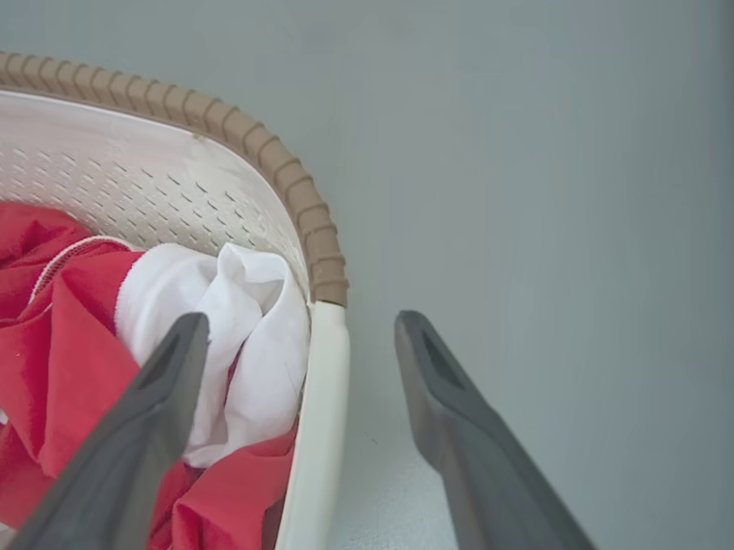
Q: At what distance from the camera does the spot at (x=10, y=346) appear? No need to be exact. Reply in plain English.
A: From where the picture was taken, the spot at (x=10, y=346) is about 0.18 metres away.
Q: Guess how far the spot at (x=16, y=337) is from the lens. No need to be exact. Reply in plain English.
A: In this image, the depth of the spot at (x=16, y=337) is roughly 0.18 metres.
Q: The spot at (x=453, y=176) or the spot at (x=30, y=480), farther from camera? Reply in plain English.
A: Between the spot at (x=453, y=176) and the spot at (x=30, y=480), the greater distance from the camera belongs to the spot at (x=453, y=176).
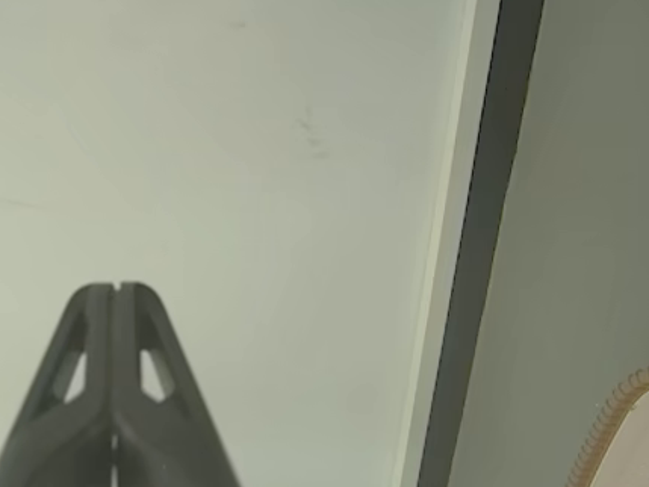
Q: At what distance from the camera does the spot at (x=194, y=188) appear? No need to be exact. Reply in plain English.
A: From where the picture was taken, the spot at (x=194, y=188) is about 0.67 metres away.
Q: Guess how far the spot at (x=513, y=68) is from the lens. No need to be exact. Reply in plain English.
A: In this image, the depth of the spot at (x=513, y=68) is roughly 0.71 metres.
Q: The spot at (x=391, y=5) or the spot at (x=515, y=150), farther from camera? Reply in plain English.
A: Between the spot at (x=391, y=5) and the spot at (x=515, y=150), the greater distance from the camera belongs to the spot at (x=515, y=150).
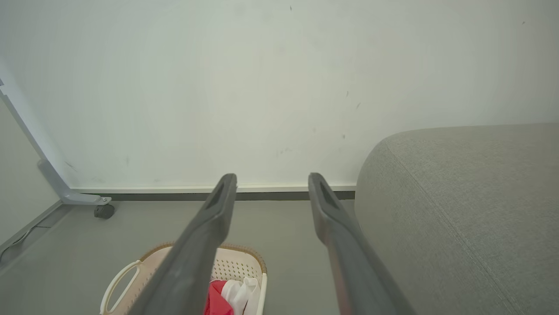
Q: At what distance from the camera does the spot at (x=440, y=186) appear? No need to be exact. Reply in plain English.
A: From where the picture was taken, the spot at (x=440, y=186) is about 0.32 metres away.
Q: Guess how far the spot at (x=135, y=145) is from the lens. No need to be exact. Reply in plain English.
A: In this image, the depth of the spot at (x=135, y=145) is roughly 0.74 metres.
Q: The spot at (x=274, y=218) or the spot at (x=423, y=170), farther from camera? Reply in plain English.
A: Between the spot at (x=274, y=218) and the spot at (x=423, y=170), the greater distance from the camera belongs to the spot at (x=274, y=218).
